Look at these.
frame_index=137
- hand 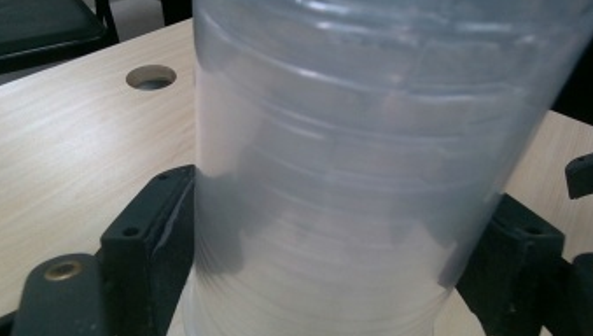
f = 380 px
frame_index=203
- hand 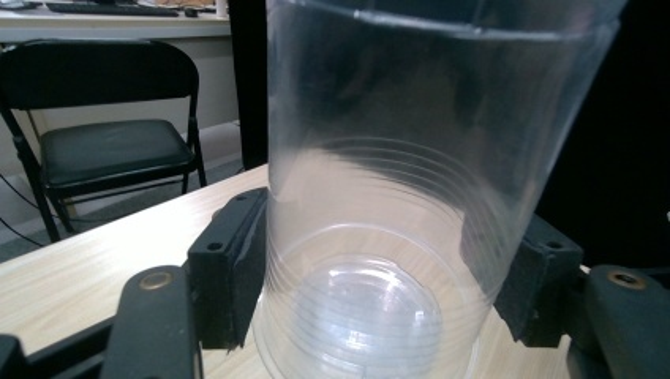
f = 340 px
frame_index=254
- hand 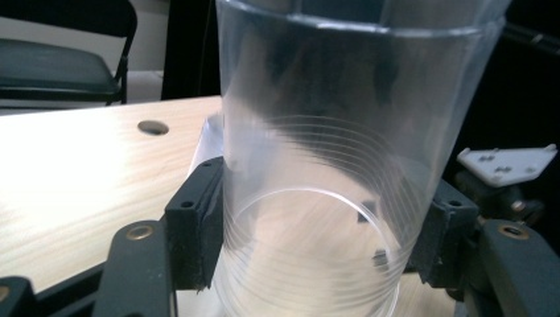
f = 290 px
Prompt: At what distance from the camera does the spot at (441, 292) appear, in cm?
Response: 39.4

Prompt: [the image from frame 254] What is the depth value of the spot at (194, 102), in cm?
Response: 62.4

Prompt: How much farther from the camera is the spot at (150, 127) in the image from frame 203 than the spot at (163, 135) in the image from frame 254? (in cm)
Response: 70.4

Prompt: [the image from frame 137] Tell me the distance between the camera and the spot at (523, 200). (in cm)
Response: 30.6

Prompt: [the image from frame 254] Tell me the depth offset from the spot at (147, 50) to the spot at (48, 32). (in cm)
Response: -43.8

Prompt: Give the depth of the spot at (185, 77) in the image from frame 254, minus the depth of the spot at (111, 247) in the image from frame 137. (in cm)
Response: 141.9

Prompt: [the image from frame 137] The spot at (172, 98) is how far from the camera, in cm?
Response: 35.3

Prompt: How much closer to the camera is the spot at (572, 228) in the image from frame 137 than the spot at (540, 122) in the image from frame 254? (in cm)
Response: 55.2

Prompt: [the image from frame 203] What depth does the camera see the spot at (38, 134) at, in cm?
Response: 114.3

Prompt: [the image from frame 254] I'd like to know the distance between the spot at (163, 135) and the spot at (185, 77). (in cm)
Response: 111.7

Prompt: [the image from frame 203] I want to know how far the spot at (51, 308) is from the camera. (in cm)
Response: 30.2

